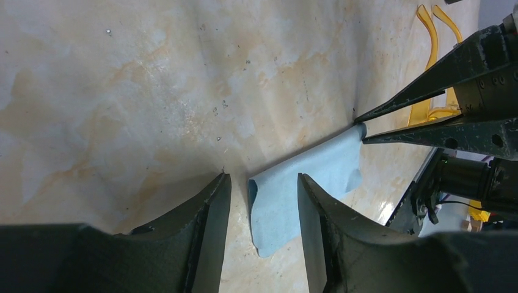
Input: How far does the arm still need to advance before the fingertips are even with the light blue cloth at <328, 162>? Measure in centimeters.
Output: approx. 5.0 cm
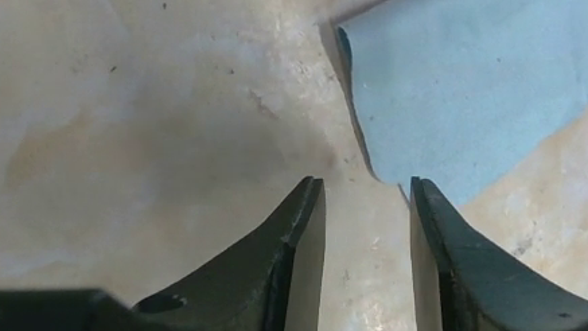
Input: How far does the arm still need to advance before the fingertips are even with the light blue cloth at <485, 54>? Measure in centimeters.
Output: approx. 5.3 cm
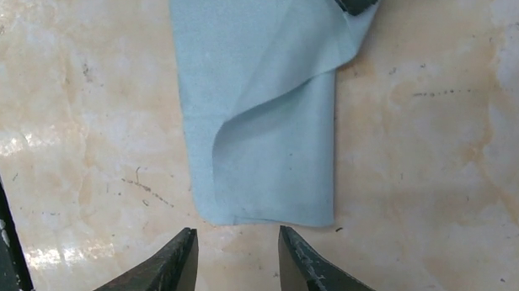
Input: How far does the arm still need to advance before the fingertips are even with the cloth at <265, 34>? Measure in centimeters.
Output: approx. 7.5 cm
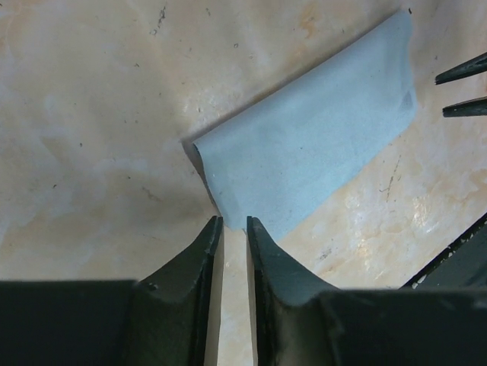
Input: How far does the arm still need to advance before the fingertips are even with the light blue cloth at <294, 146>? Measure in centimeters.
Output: approx. 4.3 cm
